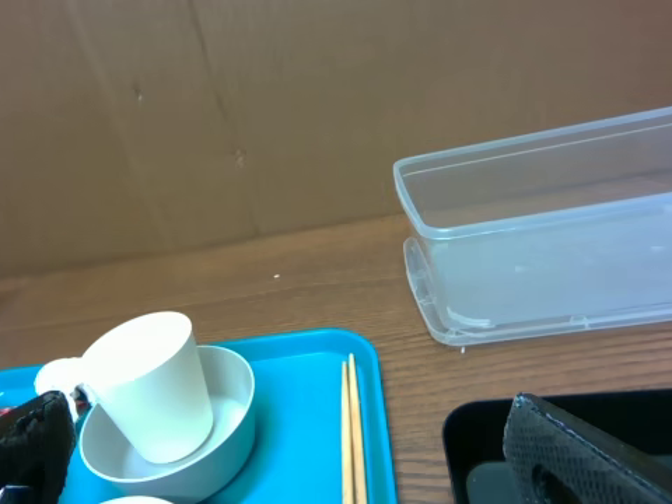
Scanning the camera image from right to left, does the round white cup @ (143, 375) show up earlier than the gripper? No
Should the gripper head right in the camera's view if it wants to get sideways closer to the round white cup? No
